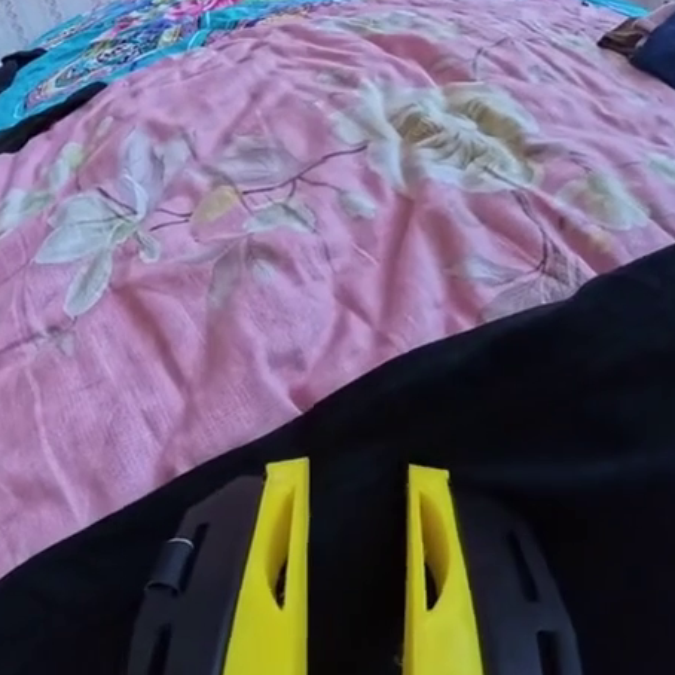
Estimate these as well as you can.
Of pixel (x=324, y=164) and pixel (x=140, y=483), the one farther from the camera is pixel (x=324, y=164).
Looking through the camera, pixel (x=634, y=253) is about 0.216 m away.
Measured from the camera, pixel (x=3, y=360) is 0.212 m away.
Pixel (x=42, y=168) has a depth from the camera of 0.344 m.
